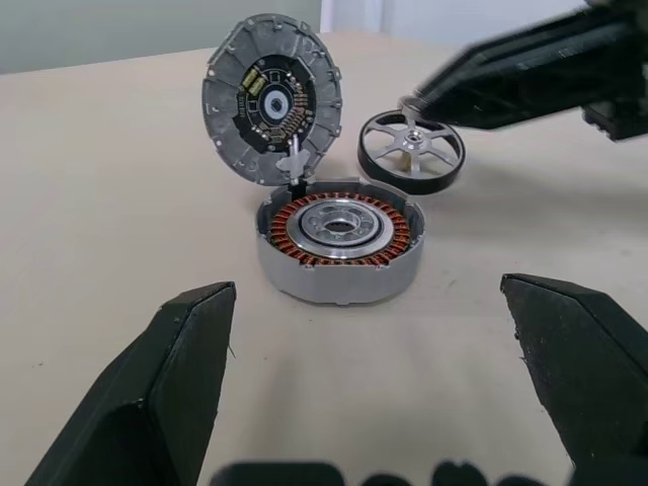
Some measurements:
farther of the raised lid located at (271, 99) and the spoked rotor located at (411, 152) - The spoked rotor
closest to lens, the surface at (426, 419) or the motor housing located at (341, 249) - The surface at (426, 419)
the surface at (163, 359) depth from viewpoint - 6.6 cm
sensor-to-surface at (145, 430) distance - 6.0 cm
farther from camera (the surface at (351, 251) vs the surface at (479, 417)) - The surface at (351, 251)
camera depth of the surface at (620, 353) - 6.5 cm
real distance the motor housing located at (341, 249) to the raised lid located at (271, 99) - 8.0 cm
